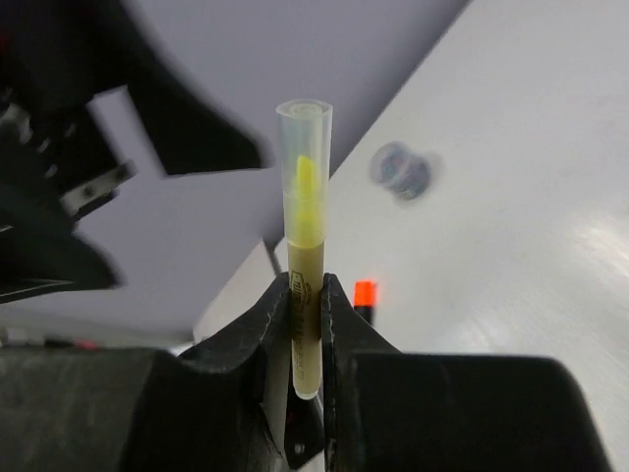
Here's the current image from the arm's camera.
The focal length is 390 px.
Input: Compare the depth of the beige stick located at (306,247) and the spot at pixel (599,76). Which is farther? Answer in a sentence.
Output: When the beige stick located at (306,247) and the spot at pixel (599,76) are compared by camera distance, the farther is the spot at pixel (599,76).
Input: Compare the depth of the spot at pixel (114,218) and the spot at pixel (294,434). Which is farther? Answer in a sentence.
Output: When the spot at pixel (114,218) and the spot at pixel (294,434) are compared by camera distance, the farther is the spot at pixel (114,218).
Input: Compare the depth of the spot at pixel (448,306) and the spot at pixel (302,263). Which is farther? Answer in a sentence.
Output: When the spot at pixel (448,306) and the spot at pixel (302,263) are compared by camera distance, the farther is the spot at pixel (448,306).
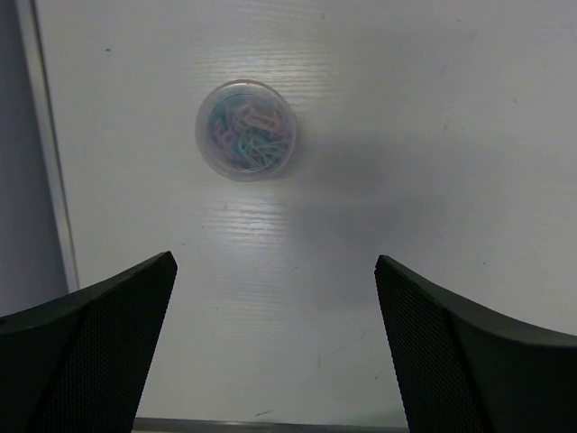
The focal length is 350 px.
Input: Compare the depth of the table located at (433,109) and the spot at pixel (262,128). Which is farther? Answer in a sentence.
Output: When the table located at (433,109) and the spot at pixel (262,128) are compared by camera distance, the farther is the table located at (433,109).
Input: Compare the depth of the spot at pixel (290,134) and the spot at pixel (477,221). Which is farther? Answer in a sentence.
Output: When the spot at pixel (290,134) and the spot at pixel (477,221) are compared by camera distance, the farther is the spot at pixel (477,221).
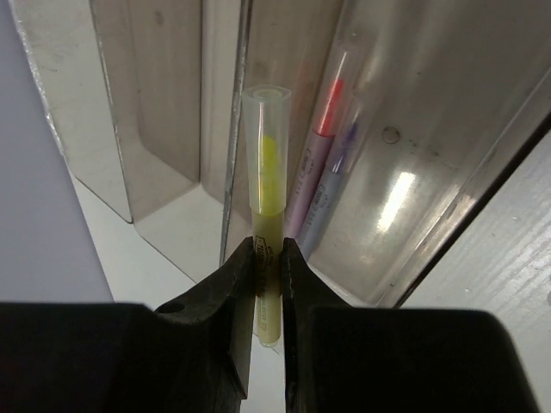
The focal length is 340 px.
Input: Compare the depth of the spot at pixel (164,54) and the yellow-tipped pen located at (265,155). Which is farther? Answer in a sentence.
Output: When the spot at pixel (164,54) and the yellow-tipped pen located at (265,155) are compared by camera distance, the farther is the spot at pixel (164,54).
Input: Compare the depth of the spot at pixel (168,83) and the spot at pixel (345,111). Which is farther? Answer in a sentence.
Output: When the spot at pixel (168,83) and the spot at pixel (345,111) are compared by camera distance, the farther is the spot at pixel (168,83).
